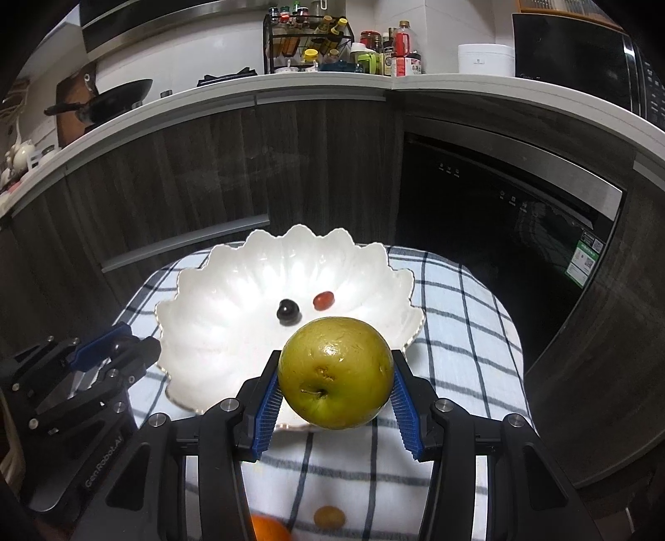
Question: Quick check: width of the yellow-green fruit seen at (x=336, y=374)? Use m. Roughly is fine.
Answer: 0.04 m

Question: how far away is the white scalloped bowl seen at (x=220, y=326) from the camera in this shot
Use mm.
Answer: 298 mm

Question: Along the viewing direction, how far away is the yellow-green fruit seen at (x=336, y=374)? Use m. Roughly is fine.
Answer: 0.08 m

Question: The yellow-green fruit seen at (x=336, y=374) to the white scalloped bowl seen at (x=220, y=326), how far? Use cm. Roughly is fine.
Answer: 26 cm

